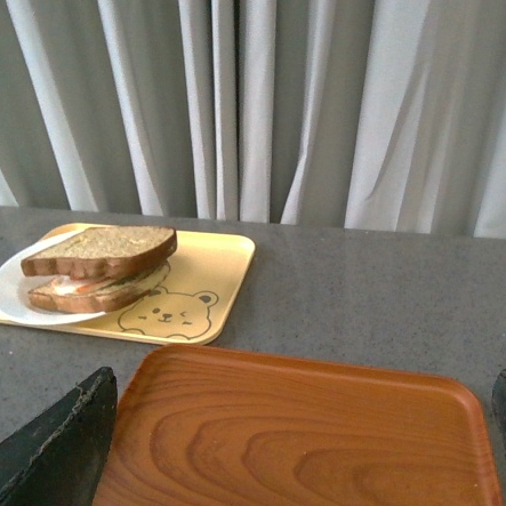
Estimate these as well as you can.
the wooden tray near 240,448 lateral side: left
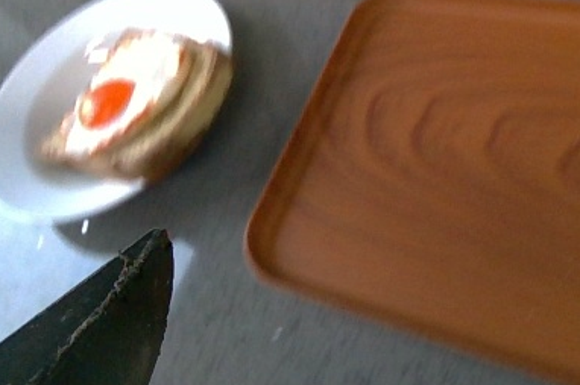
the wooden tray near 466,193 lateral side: right
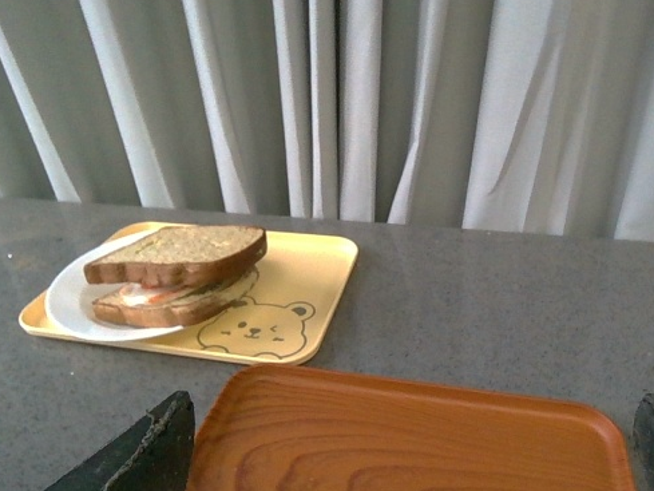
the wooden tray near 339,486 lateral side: left
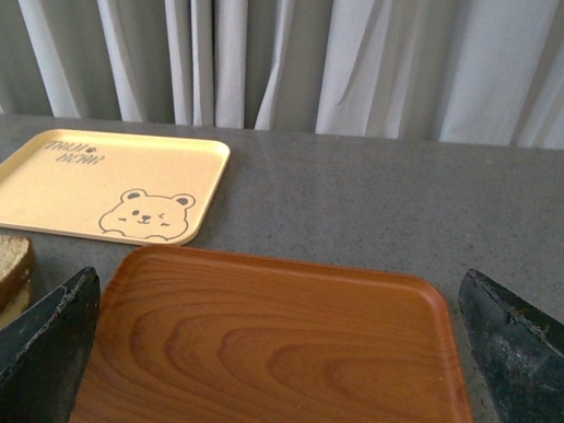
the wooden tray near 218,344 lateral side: left
